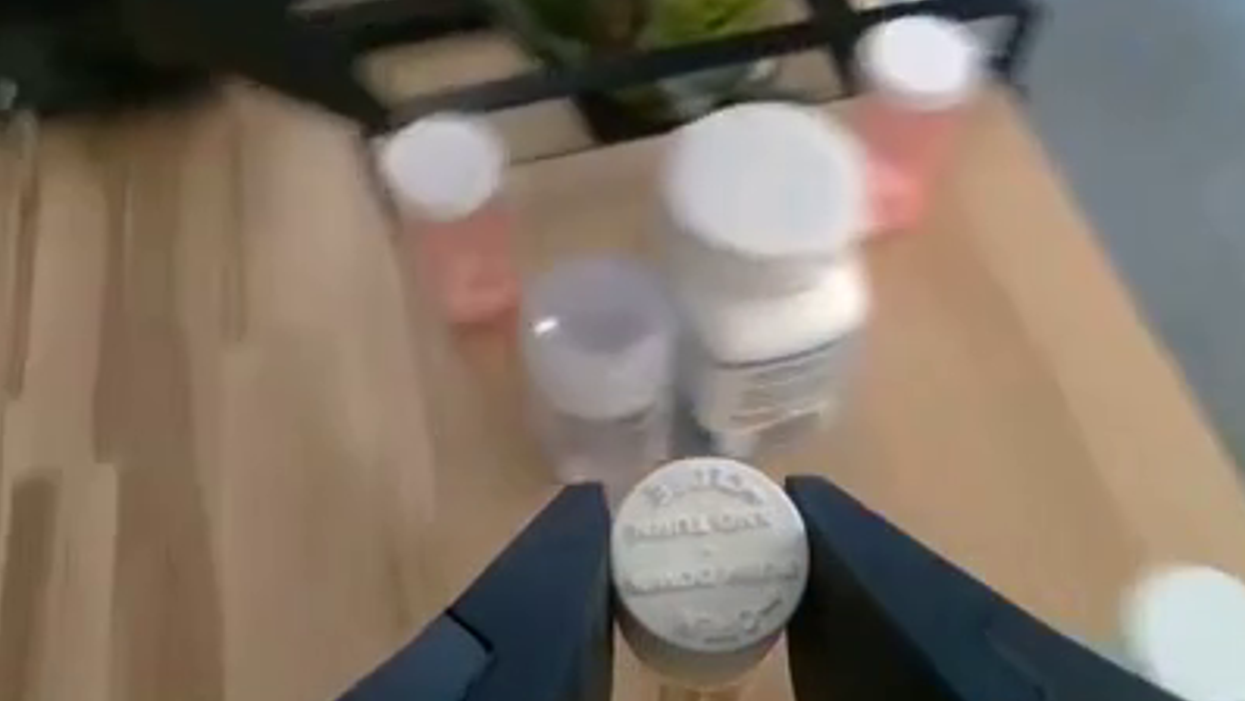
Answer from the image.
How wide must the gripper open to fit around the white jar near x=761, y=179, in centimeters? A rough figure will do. 4
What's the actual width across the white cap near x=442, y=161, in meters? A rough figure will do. 0.03
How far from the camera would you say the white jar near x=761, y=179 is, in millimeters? 199
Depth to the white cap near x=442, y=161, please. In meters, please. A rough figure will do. 0.23
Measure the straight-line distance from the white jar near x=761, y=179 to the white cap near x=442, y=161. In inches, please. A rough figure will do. 3
